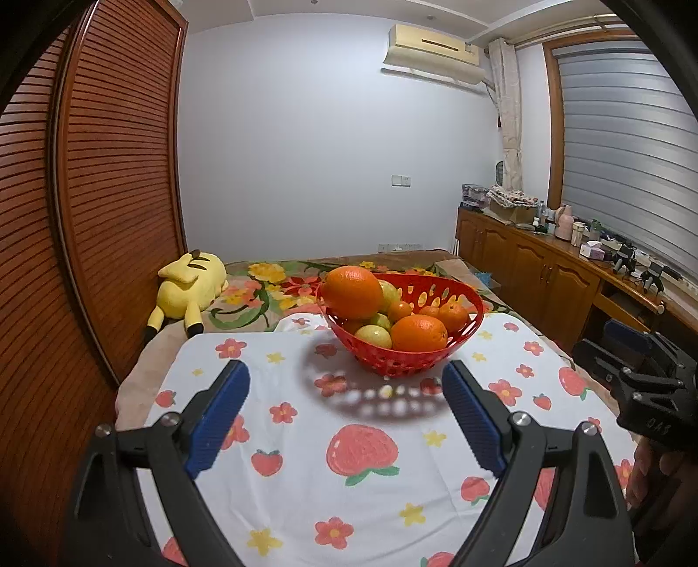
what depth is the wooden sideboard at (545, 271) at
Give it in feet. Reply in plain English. That's 4 ft.
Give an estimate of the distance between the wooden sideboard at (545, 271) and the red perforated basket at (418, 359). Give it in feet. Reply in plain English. About 5 ft.
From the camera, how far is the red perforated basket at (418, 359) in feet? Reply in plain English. 1 ft, roughly.
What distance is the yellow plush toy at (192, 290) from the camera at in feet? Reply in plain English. Somewhere near 3 ft.
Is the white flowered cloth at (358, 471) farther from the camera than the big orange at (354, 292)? no
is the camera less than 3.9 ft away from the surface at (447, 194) no
